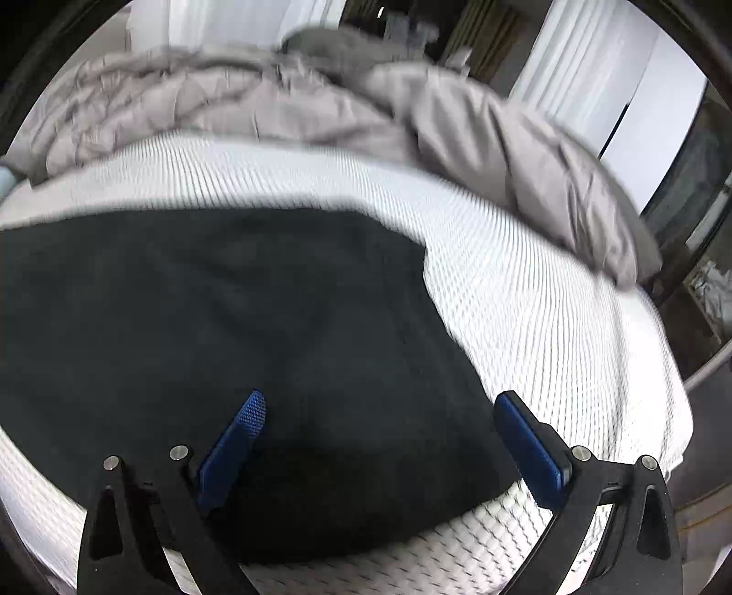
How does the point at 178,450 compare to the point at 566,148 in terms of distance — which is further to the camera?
the point at 566,148

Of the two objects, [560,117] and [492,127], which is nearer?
[492,127]

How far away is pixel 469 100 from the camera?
0.36 meters

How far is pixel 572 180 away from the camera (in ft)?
1.09

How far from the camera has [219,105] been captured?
0.43 metres

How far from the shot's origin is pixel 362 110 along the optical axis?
457 millimetres

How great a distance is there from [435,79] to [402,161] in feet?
0.60

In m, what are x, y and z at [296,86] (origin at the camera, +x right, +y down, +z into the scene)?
(-0.167, -0.484, 0.446)

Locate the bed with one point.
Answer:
(526, 293)

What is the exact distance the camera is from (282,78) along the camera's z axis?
0.45 m

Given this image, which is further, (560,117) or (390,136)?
(560,117)

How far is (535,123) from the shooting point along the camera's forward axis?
0.34 metres

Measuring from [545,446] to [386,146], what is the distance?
1.824ft

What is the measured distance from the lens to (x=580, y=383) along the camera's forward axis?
0.23 meters

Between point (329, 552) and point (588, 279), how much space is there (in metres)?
0.48

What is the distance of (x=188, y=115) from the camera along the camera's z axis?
414mm

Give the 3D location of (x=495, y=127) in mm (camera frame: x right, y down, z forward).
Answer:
(200, -303, 358)

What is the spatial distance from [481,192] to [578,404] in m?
0.39
